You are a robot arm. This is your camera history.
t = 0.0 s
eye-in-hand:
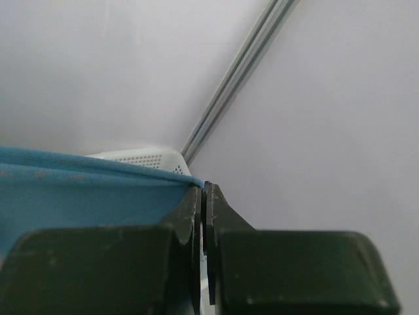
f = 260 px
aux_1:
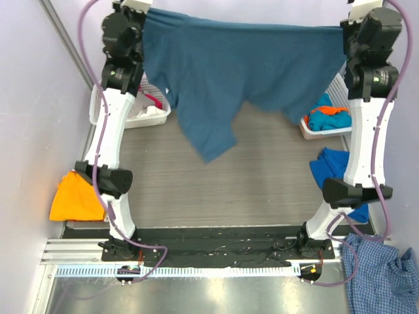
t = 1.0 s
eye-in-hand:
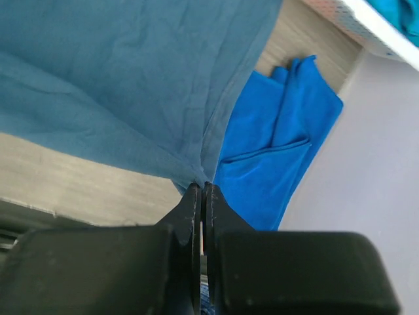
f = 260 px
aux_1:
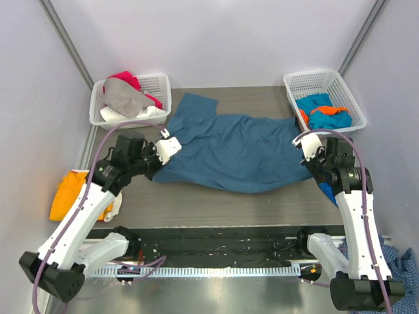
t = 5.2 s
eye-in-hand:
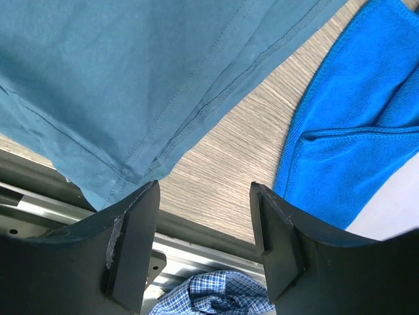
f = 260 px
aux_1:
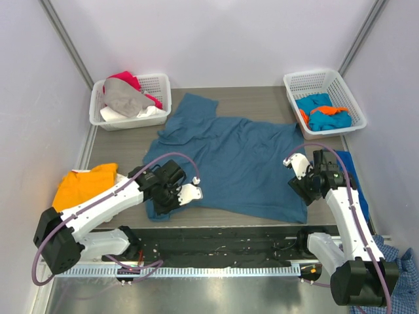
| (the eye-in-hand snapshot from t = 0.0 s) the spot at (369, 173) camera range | 31.4 cm. |
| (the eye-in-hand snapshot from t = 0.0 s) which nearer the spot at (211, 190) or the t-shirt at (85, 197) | The spot at (211, 190). |
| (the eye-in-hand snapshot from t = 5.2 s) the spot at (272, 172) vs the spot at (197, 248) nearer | The spot at (272, 172). |
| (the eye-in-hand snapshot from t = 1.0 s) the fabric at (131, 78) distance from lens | 27.0 cm. |
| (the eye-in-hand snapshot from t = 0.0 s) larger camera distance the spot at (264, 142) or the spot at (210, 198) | The spot at (264, 142). |
